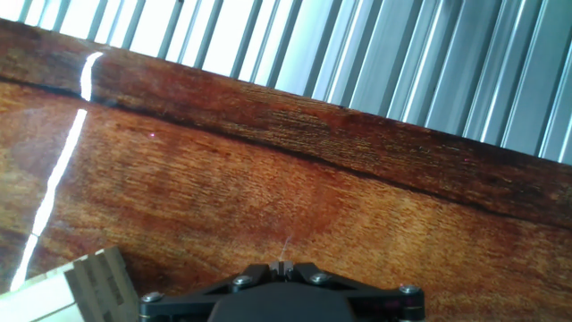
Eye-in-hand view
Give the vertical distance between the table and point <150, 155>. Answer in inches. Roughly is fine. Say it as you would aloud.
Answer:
Zero inches.
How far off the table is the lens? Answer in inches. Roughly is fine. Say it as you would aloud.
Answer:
Sixteen inches.
